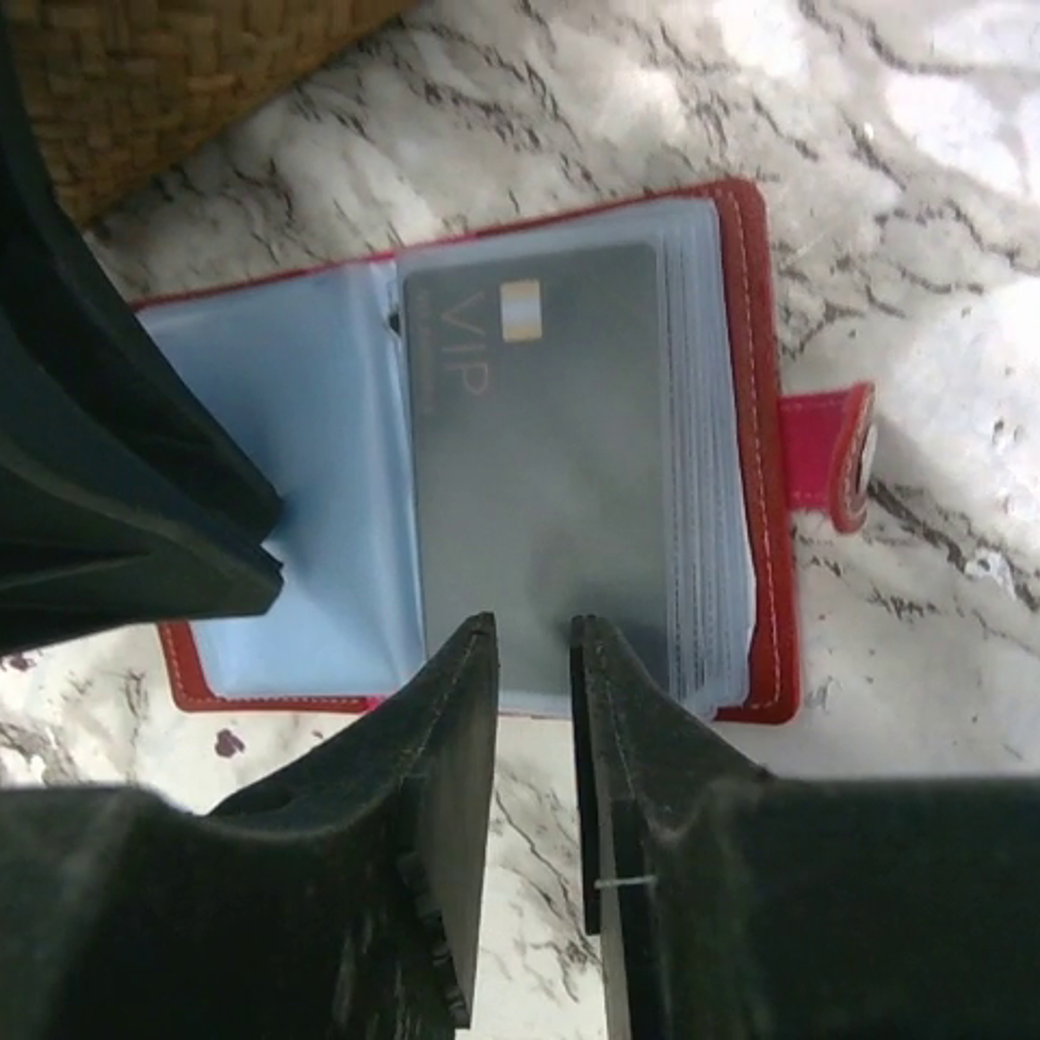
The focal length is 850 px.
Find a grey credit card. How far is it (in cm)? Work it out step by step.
Pixel: (538, 438)
Opposite edges: (530, 256), (557, 692)
Size in pixels = sqrt((557 - 530)**2 + (692 - 256)**2) = 437 px
Physical size ~ 8.5 cm
Depth = focal length * physical size / size in pixels = 850 * 8.5 / 437 = 16.5 cm
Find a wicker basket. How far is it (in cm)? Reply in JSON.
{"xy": [128, 81], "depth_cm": 16.1}
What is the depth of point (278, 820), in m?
0.069
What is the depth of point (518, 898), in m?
0.197
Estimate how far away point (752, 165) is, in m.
0.158
